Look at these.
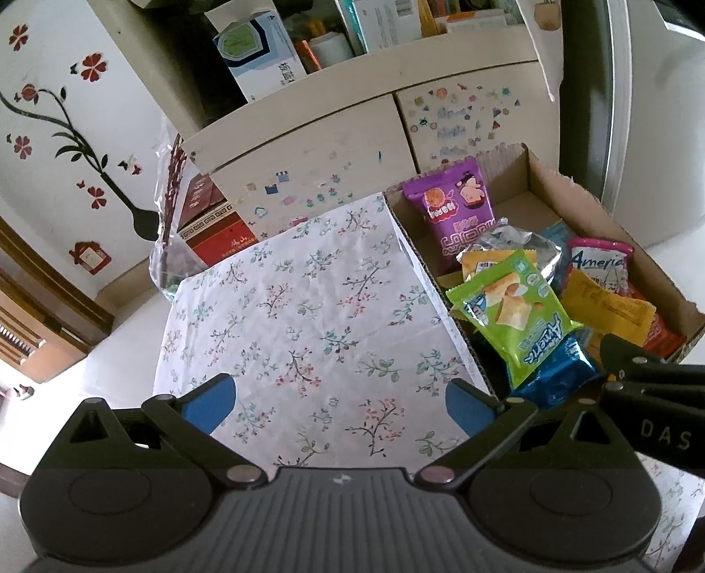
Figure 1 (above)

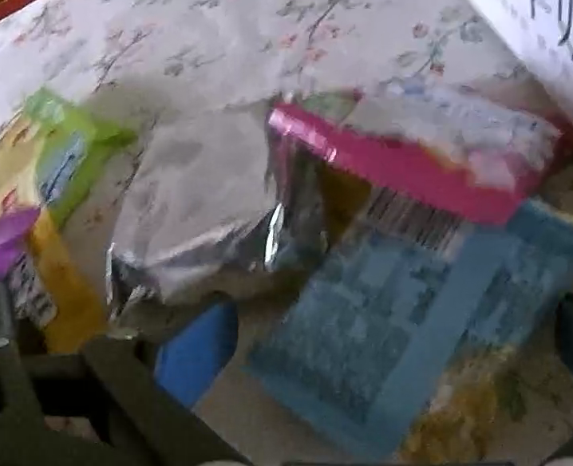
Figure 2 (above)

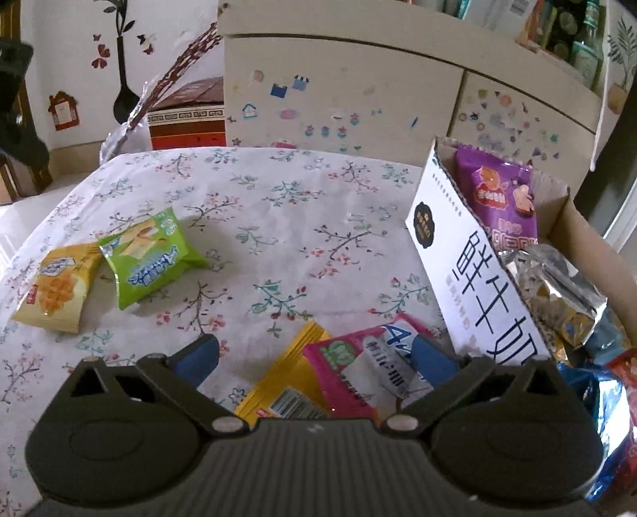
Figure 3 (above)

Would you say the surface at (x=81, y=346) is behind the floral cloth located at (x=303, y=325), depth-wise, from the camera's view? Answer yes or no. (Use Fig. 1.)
yes

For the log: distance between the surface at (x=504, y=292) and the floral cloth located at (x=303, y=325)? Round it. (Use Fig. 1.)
9 inches

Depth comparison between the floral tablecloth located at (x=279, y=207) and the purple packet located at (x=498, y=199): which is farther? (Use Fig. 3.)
the floral tablecloth

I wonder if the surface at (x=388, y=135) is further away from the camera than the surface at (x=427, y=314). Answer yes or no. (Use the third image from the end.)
yes

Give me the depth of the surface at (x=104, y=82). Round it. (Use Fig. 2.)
11 inches

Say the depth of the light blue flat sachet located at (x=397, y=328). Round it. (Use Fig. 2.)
6 inches

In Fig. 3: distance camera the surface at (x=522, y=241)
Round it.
7 inches

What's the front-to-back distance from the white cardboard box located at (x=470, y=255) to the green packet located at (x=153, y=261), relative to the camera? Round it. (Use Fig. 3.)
1 inch

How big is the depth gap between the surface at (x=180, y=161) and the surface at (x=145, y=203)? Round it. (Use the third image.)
2 inches

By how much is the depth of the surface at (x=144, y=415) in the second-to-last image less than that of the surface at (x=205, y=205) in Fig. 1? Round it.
22 inches

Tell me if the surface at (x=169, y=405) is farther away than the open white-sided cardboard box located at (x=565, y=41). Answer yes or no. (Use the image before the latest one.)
no

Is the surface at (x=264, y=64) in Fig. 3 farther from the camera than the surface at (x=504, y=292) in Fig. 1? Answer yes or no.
yes

